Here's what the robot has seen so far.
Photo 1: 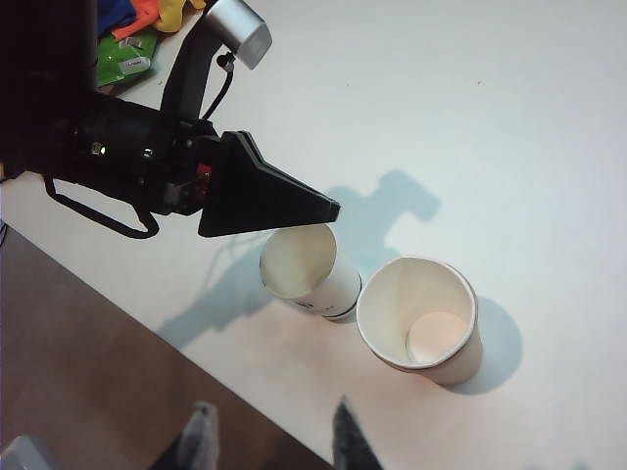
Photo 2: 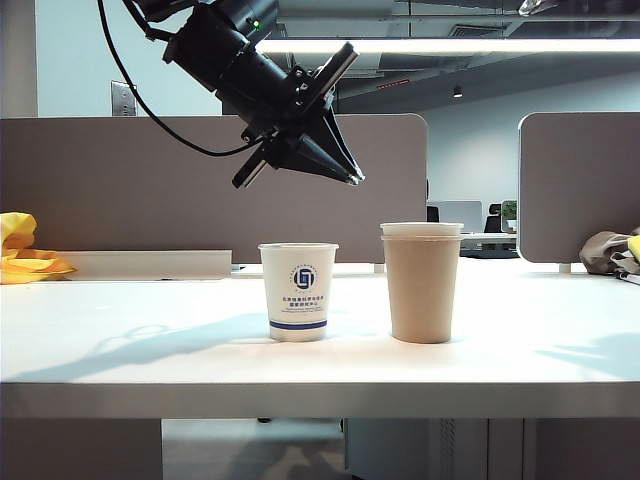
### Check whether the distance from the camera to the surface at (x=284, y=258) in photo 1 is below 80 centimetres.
yes

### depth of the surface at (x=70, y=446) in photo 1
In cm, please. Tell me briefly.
148.6 centimetres.

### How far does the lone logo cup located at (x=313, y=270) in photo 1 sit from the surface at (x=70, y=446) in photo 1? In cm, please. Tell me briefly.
Roughly 150.8 centimetres in a straight line.

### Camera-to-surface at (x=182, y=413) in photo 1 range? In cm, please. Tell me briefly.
Around 135.1 centimetres.

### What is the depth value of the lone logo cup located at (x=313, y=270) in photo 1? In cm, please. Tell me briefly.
42.0 centimetres, roughly.

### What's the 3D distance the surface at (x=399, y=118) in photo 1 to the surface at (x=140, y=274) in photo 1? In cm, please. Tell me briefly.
They're about 37.6 centimetres apart.

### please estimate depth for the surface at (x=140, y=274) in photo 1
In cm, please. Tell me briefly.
57.7 centimetres or so.

